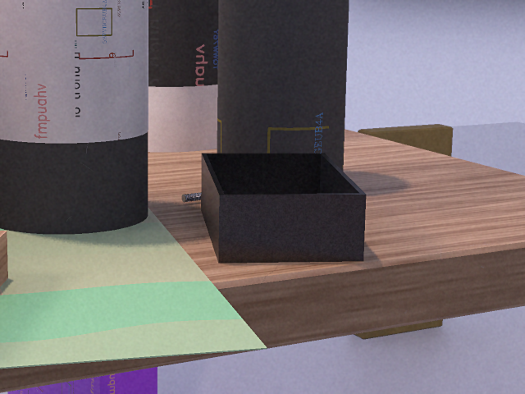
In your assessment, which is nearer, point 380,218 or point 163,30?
point 380,218

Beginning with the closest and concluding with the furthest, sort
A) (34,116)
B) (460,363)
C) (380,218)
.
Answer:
1. (34,116)
2. (380,218)
3. (460,363)

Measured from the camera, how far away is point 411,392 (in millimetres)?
2603

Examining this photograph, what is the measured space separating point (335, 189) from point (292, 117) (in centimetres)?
7.8

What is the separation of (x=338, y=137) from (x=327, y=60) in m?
0.042

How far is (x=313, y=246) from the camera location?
0.478m

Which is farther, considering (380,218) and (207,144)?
(207,144)

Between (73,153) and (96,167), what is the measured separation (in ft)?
0.039

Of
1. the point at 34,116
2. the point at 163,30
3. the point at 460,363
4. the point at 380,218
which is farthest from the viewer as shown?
the point at 460,363

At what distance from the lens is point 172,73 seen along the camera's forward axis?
71.6cm

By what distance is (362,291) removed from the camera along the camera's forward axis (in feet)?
1.572

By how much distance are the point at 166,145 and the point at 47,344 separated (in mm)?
359

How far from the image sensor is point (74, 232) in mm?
515

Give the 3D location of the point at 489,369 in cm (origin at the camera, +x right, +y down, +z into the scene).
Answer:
(52.7, 40.1, 275.6)

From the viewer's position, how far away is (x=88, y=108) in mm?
506

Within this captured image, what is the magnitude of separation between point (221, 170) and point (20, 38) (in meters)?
0.118

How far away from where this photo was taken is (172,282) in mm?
444

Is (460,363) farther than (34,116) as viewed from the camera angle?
Yes

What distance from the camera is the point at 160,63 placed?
0.713m

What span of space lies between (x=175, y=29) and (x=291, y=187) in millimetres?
183

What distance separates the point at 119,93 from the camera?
0.514 meters

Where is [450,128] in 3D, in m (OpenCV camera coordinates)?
(0.468, -0.170, 2.952)

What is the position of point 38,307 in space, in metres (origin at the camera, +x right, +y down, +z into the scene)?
(-0.077, 0.038, 0.411)
